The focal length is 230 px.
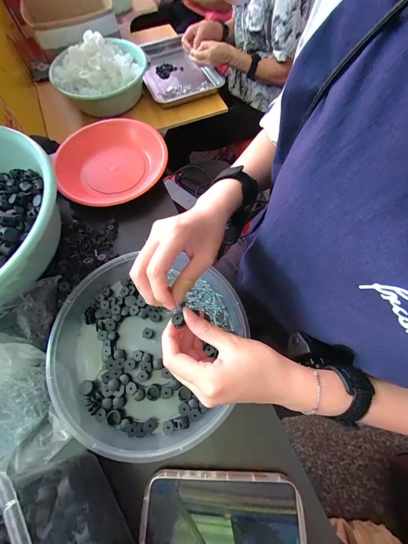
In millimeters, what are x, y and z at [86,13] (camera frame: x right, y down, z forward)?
(-395, -867, 771)

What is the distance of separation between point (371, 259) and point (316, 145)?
0.318 ft

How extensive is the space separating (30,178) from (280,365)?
41.2cm

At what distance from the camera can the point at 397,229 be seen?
0.502 feet

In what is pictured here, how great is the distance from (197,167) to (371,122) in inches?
27.25

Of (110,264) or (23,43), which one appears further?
(23,43)

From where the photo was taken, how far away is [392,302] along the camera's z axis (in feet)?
0.522

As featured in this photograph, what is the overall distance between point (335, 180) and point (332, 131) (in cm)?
3.5

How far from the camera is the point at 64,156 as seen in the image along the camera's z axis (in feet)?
1.340

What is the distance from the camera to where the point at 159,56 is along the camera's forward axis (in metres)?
0.941

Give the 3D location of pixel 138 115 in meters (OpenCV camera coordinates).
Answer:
(-0.234, -0.557, 0.816)

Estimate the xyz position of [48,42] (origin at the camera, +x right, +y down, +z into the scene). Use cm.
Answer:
(-60.6, -89.4, 89.4)

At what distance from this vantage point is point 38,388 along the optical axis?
10.37 inches

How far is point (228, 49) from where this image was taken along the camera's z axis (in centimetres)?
80.6

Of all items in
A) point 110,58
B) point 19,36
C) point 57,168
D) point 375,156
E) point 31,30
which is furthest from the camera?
point 19,36

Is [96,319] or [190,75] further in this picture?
[190,75]

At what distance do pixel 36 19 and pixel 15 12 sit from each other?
0.132 metres

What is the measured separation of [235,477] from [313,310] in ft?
0.634

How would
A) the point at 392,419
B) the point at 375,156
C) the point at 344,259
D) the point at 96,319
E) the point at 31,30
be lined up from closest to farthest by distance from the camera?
the point at 375,156 → the point at 344,259 → the point at 392,419 → the point at 96,319 → the point at 31,30

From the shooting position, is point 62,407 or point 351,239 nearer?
point 351,239

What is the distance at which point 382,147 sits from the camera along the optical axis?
15.2 cm

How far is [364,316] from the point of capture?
0.596 ft

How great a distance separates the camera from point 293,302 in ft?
0.896
